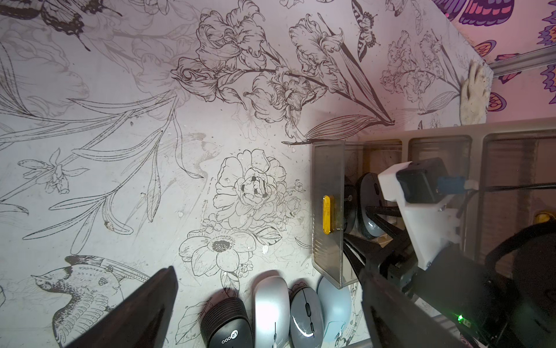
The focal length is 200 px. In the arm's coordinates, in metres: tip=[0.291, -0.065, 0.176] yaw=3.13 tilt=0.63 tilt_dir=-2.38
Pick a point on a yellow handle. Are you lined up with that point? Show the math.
Yellow handle: at (327, 219)
Spot straight below the gripper: (207, 208)
Error right in the picture: about 0.156 m
Error up in the picture: about -0.022 m
Picture right, in the arm's axes = (cos(yaw), sin(yaw)) = (cos(3.13), sin(3.13)) = (-1.000, 0.012)
Picture up, in the arm's axes = (-sin(yaw), cos(yaw)) = (-0.012, -1.000)
Move = error right * picture right + error up * picture up = 0.156 * (-1.000, 0.012) + (-0.022) * (-0.012, -1.000) = (-0.156, 0.024) m
New position = tip + move = (0.291, -0.065) + (-0.156, 0.024) = (0.135, -0.041) m
Length of the move = sqrt((-0.156)^2 + 0.024^2) = 0.158 m
Lined up (within 0.02 m)? 0.158 >= 0.02, so no
